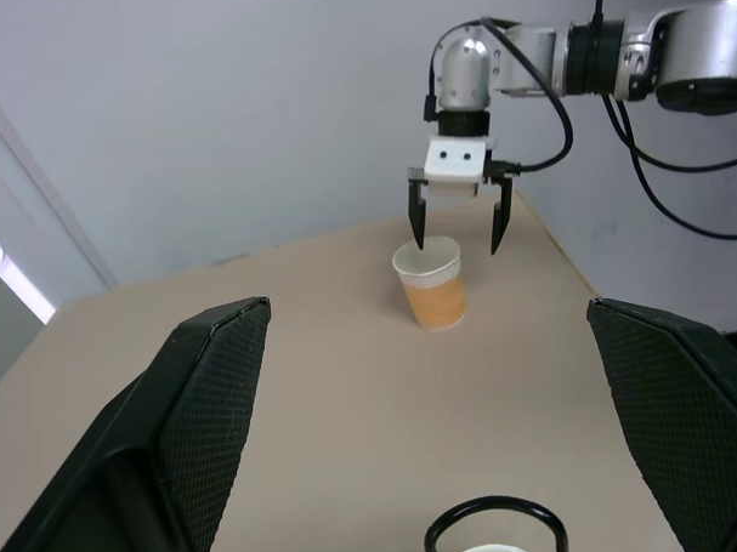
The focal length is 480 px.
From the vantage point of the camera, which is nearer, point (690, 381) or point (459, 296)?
point (690, 381)

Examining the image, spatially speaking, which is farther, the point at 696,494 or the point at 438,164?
the point at 438,164

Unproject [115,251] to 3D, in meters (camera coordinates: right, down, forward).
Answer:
(-0.488, -0.047, 0.928)

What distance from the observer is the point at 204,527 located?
70 mm

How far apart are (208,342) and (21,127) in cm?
96.3

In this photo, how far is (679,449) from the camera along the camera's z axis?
72 millimetres

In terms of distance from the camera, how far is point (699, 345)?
0.232 ft

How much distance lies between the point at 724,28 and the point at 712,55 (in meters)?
0.018

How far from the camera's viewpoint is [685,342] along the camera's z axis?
7.2 cm

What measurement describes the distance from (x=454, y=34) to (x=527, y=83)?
8.2 cm

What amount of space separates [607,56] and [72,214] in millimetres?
902

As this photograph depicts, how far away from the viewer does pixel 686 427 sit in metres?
0.070

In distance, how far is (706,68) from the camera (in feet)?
1.106

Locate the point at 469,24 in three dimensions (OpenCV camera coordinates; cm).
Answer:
(9.0, -22.6, 42.5)

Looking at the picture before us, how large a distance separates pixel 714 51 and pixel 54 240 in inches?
40.76

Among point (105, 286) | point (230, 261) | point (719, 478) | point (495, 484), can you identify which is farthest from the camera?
point (105, 286)

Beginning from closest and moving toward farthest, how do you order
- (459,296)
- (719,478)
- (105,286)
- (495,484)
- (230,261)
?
(719,478) → (495,484) → (459,296) → (230,261) → (105,286)

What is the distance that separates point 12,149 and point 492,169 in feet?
2.742

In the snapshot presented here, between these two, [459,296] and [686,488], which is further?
[459,296]

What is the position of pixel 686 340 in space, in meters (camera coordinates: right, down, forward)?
(0.049, 0.010, 0.072)

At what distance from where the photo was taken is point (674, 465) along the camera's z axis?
0.073m

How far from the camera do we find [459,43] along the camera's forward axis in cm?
41.3

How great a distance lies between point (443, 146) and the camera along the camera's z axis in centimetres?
43.9
